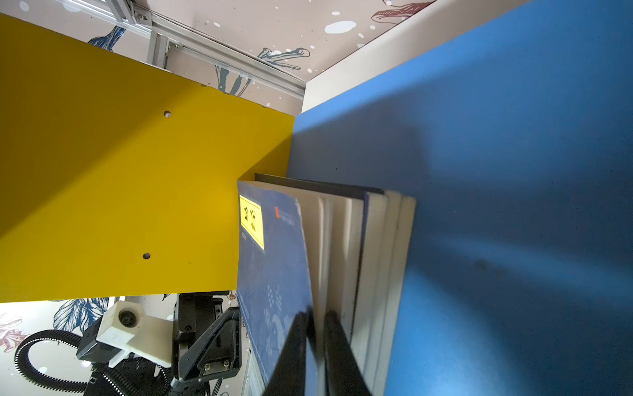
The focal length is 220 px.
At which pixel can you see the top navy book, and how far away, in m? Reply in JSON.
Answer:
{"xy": [270, 257], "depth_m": 0.141}

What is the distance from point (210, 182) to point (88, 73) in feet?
0.400

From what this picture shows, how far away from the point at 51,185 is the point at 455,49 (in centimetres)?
29.3

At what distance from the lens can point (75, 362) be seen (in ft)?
1.753

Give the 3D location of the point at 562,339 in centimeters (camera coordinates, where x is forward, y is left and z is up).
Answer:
(6.5, -7.2, -3.9)

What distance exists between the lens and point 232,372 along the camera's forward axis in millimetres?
253

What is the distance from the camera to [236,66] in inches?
23.08

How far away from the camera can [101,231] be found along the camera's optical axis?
0.195m

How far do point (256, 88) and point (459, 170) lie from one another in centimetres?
64.5

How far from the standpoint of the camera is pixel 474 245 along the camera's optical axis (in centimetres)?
8.7

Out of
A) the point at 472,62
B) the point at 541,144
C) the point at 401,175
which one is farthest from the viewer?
the point at 401,175

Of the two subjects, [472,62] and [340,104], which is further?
[340,104]

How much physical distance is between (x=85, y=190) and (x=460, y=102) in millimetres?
276

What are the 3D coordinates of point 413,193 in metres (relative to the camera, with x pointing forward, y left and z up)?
(0.113, -0.050, 0.001)

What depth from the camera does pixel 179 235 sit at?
0.733 ft

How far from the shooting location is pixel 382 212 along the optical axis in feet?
0.317

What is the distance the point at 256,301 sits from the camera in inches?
6.91

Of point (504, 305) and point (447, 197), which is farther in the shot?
point (447, 197)
